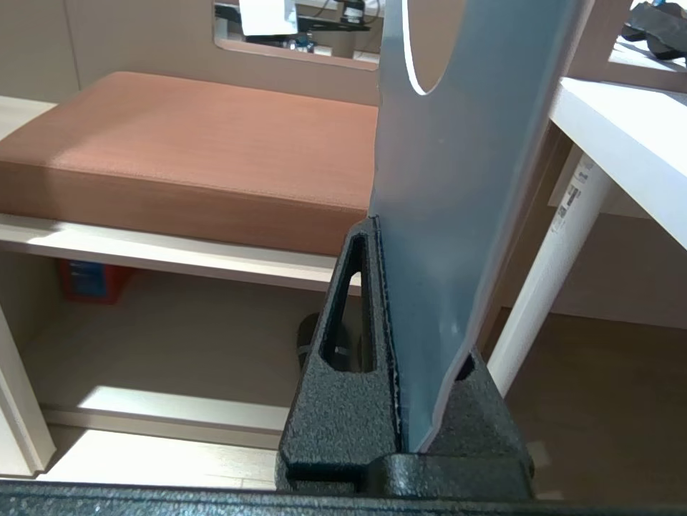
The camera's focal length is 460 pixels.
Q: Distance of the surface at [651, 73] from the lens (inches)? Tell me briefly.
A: In this image, the depth of the surface at [651, 73] is roughly 17.8 in.
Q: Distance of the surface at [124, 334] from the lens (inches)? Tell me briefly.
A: In this image, the depth of the surface at [124, 334] is roughly 35.6 in.
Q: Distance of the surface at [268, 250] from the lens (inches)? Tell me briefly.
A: In this image, the depth of the surface at [268, 250] is roughly 25.2 in.
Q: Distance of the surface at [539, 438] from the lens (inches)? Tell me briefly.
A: In this image, the depth of the surface at [539, 438] is roughly 36.9 in.
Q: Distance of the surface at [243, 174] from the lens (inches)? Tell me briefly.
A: In this image, the depth of the surface at [243, 174] is roughly 24.4 in.
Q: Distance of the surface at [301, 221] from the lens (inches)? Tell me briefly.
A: In this image, the depth of the surface at [301, 221] is roughly 24.3 in.
